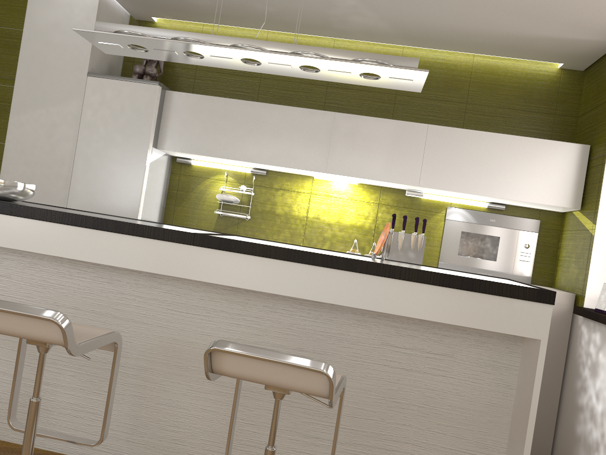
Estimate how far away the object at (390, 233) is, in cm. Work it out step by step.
Edge pixels: (394, 213), (385, 259)
Actual size: about 33.1 cm
Apparent size = sqrt((394 - 385)^2 + (259 - 213)^2) = 47 px
Focal length: about 520 px
Distance = focal length * actual size / apparent size = 520 * 33.1 / 47 = 366.2 cm
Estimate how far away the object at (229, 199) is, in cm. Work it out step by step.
Edge pixels: (216, 197), (239, 200)
Actual size: about 18.1 cm
Apparent size = sqrt((239 - 216)^2 + (200 - 197)^2) = 23 px
Distance = focal length * actual size / apparent size = 520 * 18.1 / 23 = 409.2 cm
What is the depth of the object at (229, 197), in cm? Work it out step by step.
Edge pixels: (216, 196), (238, 199)
Actual size: about 16.9 cm
Apparent size = sqrt((238 - 216)^2 + (199 - 196)^2) = 22 px
Distance = focal length * actual size / apparent size = 520 * 16.9 / 22 = 399.5 cm
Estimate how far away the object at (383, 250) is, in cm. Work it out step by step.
Edge pixels: (391, 235), (372, 258)
Actual size: about 15.1 cm
Apparent size = sqrt((391 - 372)^2 + (258 - 235)^2) = 30 px
Distance = focal length * actual size / apparent size = 520 * 15.1 / 30 = 261.7 cm
